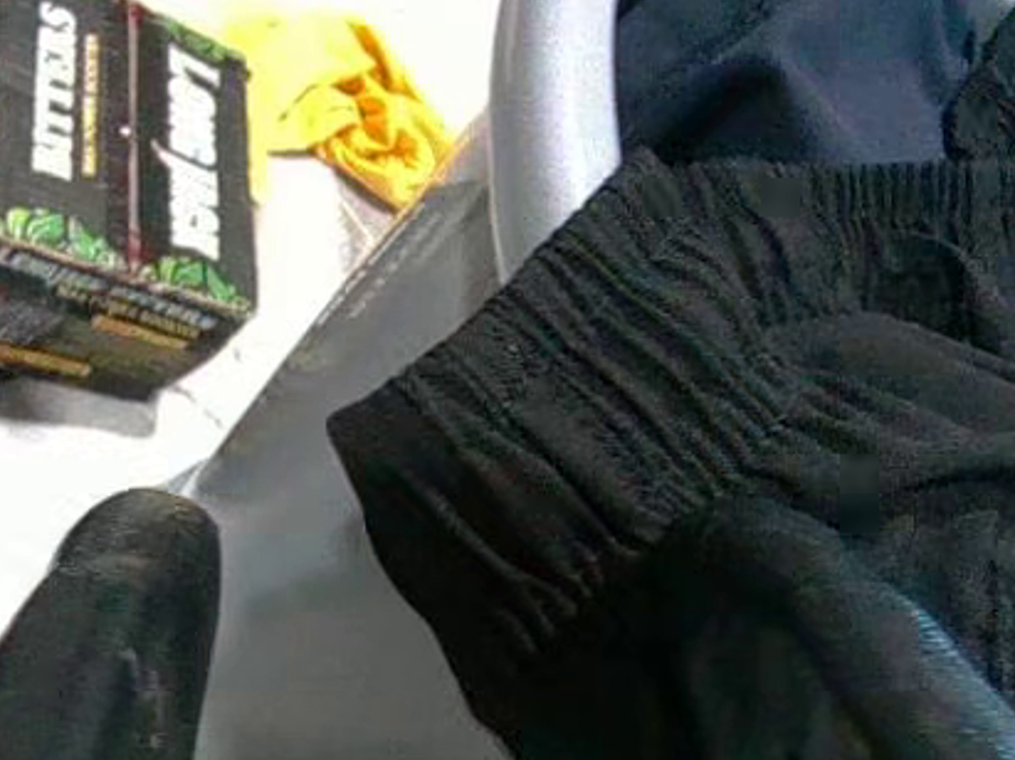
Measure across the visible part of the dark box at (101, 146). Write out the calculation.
Physical size ~ 27.6 cm
Endpoints: (49, 377), (134, 4)
Size in pixels = sqrt((134 - 49)**2 + (377 - 4)**2) = 383 px
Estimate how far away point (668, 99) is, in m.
0.22
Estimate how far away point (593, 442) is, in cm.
10.0
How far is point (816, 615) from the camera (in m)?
0.08
